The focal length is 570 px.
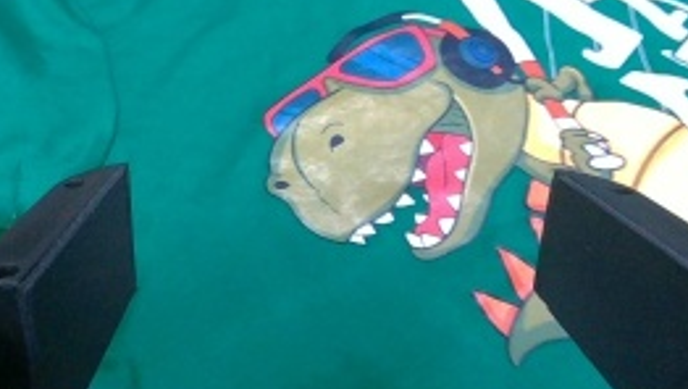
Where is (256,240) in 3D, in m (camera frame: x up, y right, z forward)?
(-0.013, -0.026, 0.167)

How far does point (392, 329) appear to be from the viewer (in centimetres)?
15.7

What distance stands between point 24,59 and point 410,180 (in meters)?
0.144

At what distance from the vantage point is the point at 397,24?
0.733 ft

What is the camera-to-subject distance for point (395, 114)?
7.81 inches

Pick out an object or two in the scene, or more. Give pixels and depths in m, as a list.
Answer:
- shirt (248,103): 0.194 m

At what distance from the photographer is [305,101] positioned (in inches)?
7.81

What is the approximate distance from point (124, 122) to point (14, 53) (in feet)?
0.184

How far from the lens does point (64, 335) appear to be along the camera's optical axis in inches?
2.74

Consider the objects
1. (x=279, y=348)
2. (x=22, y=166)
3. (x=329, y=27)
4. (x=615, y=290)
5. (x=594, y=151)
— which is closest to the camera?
(x=615, y=290)

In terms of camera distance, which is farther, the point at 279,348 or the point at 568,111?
the point at 568,111

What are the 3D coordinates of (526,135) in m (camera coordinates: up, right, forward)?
(0.020, 0.060, 0.198)

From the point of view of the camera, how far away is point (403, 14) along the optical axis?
0.745ft

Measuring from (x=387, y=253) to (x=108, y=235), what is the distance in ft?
0.328

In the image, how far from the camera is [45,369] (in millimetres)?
66

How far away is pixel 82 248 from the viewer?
73 millimetres

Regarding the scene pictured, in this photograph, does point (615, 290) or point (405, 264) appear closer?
point (615, 290)

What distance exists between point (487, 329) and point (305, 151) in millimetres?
76
